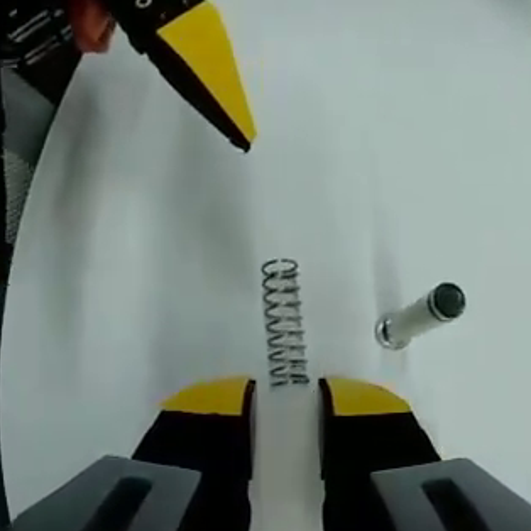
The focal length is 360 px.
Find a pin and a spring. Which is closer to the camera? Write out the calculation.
Pin: at (420, 315), depth ≈ 10.3 cm
Spring: at (284, 318), depth ≈ 14.9 cm
Comparison: 10.3 < 14.9
Answer: pin
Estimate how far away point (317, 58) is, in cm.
22.4
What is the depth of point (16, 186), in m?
0.192
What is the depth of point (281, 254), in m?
0.163
